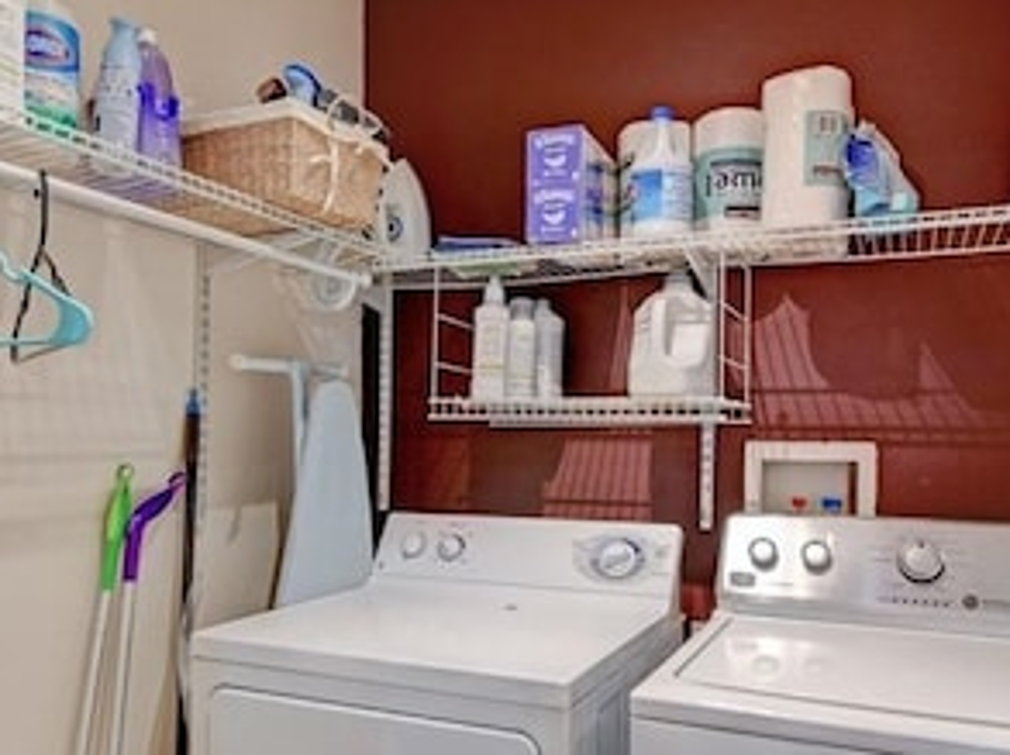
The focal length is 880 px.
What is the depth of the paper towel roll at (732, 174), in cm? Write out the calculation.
Opposite edges: (726, 106), (726, 225)
Physical size: about 24.3 cm
Size in pixels = 225 - 106 = 119 px
Distance from the camera = focal length * physical size / size in pixels = 880 * 24.3 / 119 = 179.7 cm
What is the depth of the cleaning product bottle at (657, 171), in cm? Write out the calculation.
Opposite edges: (658, 106), (658, 236)
Physical size: about 27.1 cm
Size in pixels = 236 - 106 = 130 px
Distance from the camera = focal length * physical size / size in pixels = 880 * 27.1 / 130 = 183.4 cm
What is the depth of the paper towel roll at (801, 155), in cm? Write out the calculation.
Opposite edges: (809, 66), (809, 227)
Physical size: about 31.1 cm
Size in pixels = 227 - 66 = 161 px
Distance from the camera = focal length * physical size / size in pixels = 880 * 31.1 / 161 = 170.0 cm
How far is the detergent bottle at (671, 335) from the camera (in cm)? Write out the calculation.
Opposite edges: (671, 272), (671, 399)
Physical size: about 26.8 cm
Size in pixels = 399 - 272 = 127 px
Distance from the camera = focal length * physical size / size in pixels = 880 * 26.8 / 127 = 185.7 cm
